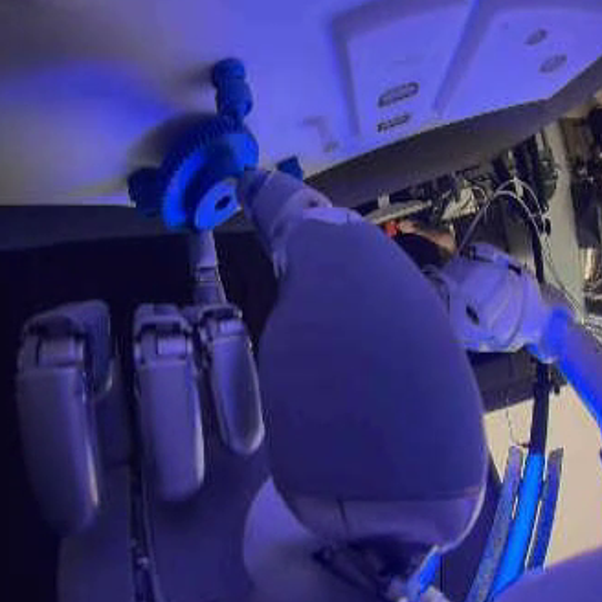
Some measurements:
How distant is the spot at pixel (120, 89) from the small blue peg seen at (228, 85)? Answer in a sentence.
distance from the small blue peg seen at (228, 85) to the spot at pixel (120, 89) is roughly 40 mm
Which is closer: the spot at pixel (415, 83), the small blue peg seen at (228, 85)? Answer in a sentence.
The nearer to the camera, of the spot at pixel (415, 83) and the small blue peg seen at (228, 85), is the small blue peg seen at (228, 85).
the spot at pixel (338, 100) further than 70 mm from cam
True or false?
true
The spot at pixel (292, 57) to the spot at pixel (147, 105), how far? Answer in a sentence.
distance from the spot at pixel (292, 57) to the spot at pixel (147, 105) is roughly 61 mm
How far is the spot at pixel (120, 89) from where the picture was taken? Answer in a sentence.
From where the picture was taken, the spot at pixel (120, 89) is about 58 mm away.
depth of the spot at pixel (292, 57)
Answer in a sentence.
The spot at pixel (292, 57) sits 81 mm from the camera.
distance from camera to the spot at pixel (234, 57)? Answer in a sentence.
The range from the camera to the spot at pixel (234, 57) is 71 mm.
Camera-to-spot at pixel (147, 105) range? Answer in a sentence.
Measured from the camera, the spot at pixel (147, 105) is 72 mm away.
